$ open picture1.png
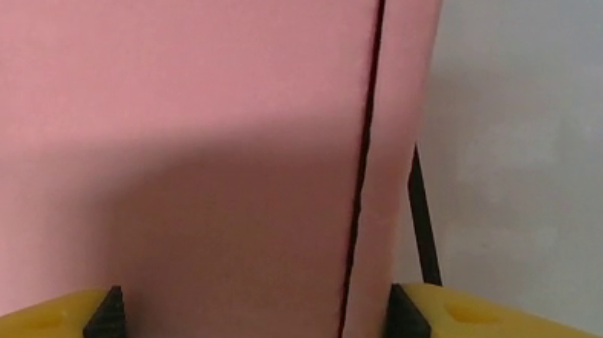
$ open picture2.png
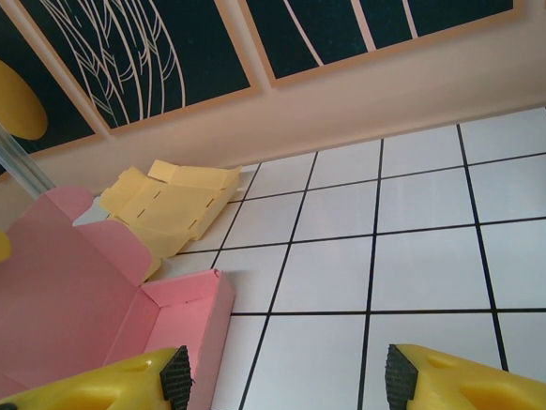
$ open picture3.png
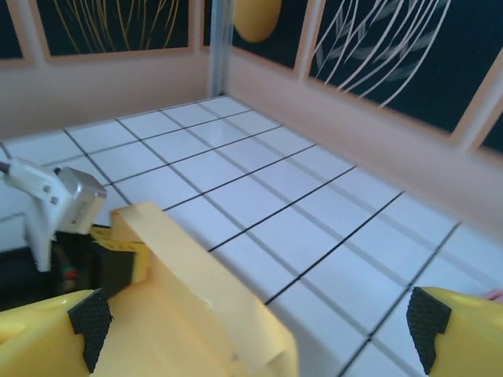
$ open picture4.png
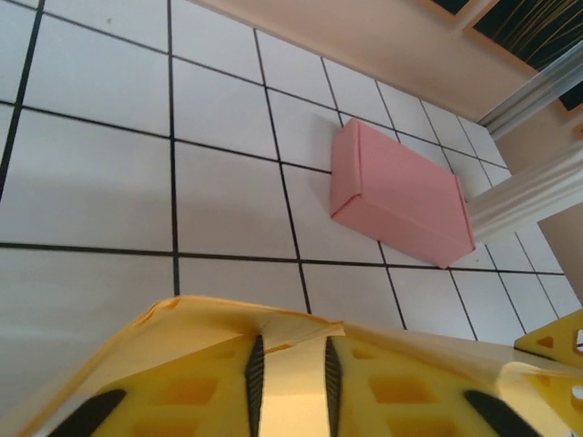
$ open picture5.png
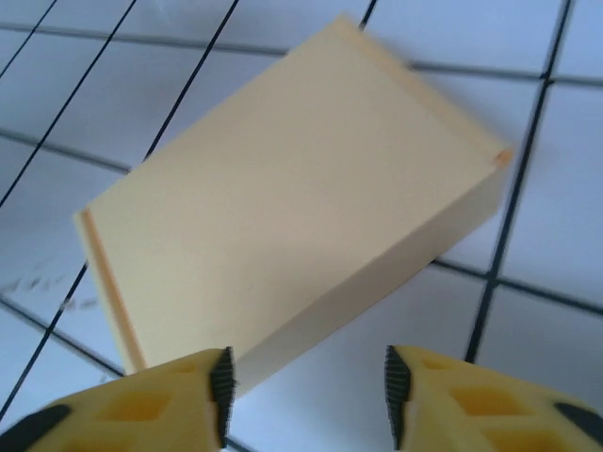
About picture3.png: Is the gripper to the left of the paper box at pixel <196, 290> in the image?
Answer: Nope.
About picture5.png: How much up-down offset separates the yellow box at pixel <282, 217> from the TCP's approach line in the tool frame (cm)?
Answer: 1.4 up
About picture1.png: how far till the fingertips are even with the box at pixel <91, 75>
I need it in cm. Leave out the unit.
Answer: 2.1
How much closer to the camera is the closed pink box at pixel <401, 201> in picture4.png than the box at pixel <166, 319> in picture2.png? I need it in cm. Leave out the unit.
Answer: 8.8
